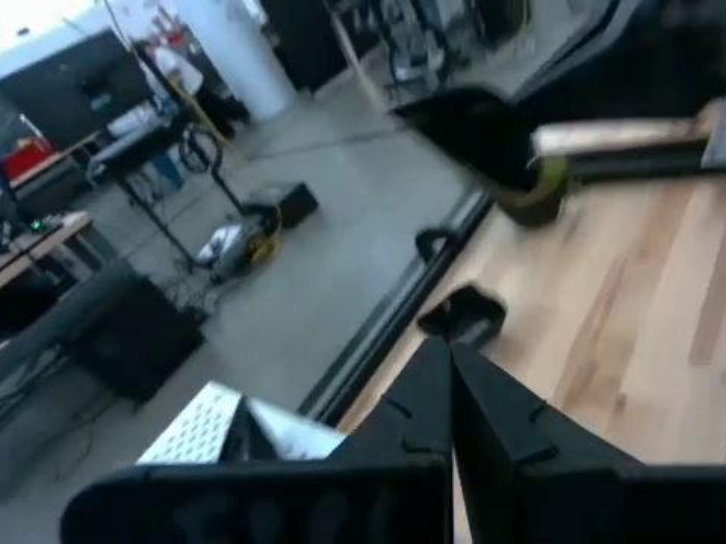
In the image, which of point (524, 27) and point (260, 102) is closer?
point (524, 27)

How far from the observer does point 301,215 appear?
3.471 metres

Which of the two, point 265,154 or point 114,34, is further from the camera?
point 265,154

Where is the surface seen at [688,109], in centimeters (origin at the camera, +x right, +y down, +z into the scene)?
(12.5, -6.2, 17.5)

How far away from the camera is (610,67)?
0.190 metres

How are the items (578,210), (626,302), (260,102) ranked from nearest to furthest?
1. (626,302)
2. (578,210)
3. (260,102)

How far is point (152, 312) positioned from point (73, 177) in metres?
2.103

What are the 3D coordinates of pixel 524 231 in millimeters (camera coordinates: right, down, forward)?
(218, -54, 645)

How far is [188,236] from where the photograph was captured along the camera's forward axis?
3.947 m

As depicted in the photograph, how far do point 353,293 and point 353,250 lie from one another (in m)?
0.431

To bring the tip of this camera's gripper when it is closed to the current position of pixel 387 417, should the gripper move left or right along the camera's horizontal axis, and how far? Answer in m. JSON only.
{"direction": "left", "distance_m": 0.017}

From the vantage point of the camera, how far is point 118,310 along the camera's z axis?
2537 millimetres

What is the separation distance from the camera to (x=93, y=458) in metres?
2.434

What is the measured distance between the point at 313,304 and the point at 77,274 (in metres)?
1.393

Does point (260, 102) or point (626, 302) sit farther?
point (260, 102)

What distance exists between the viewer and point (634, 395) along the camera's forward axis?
39.4 centimetres

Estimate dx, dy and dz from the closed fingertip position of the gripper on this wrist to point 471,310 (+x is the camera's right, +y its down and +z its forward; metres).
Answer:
(0.105, 0.024, 0.450)

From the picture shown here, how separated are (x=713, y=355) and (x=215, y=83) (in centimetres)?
558.5

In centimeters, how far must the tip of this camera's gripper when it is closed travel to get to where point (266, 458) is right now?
24.0

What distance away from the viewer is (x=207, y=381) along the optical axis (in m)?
2.483

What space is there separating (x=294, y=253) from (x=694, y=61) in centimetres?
305.2

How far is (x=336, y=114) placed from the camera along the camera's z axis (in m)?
5.146

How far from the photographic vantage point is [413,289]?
65.0 cm

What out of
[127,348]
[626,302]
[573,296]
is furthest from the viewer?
[127,348]

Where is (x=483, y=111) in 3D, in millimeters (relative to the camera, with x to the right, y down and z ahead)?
(55, -73, 219)

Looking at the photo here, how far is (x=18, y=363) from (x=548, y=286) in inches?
111.06

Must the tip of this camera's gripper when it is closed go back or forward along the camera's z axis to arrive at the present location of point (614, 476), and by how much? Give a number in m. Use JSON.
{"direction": "back", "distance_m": 0.071}
